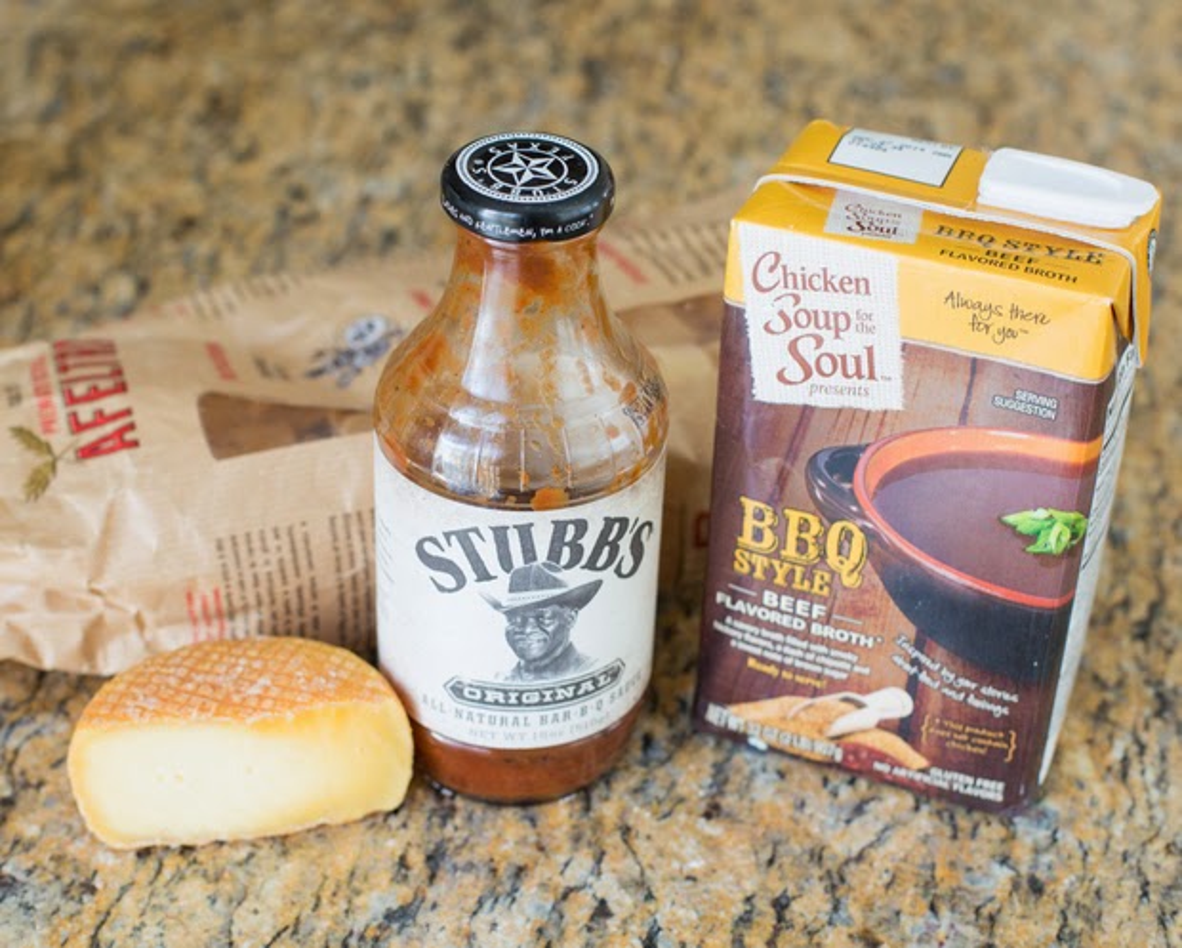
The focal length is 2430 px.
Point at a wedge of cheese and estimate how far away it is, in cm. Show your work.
Location: (239, 744)
Opposite edges: (67, 763), (407, 721)
Apparent size = √((407 − 67)² + (763 − 721)²) = 343 px
True size ≈ 9.4 cm
Depth = focal length × true size / apparent size = 2430 × 9.4 / 343 = 66.6 cm
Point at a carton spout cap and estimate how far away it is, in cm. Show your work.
Location: (1062, 189)
Opposite edges: (982, 176), (1154, 205)
Apparent size = √((1154 − 982)² + (205 − 176)²) = 174 px
True size ≈ 4.5 cm
Depth = focal length × true size / apparent size = 2430 × 4.5 / 174 = 62.8 cm
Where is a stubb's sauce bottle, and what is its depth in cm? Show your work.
Location: (517, 489)
Opposite edges: (517, 798), (529, 134)
Apparent size = √((529 − 517)² + (798 − 134)²) = 664 px
True size ≈ 17.7 cm
Depth = focal length × true size / apparent size = 2430 × 17.7 / 664 = 64.8 cm
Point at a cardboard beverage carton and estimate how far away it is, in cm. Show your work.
Location: (917, 454)
Opposite edges: (872, 775), (957, 151)
Apparent size = √((957 − 872)² + (775 − 151)²) = 630 px
True size ≈ 16.7 cm
Depth = focal length × true size / apparent size = 2430 × 16.7 / 630 = 64.4 cm
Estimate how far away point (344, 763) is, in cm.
67.3
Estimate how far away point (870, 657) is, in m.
0.685
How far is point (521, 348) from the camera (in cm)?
63.9
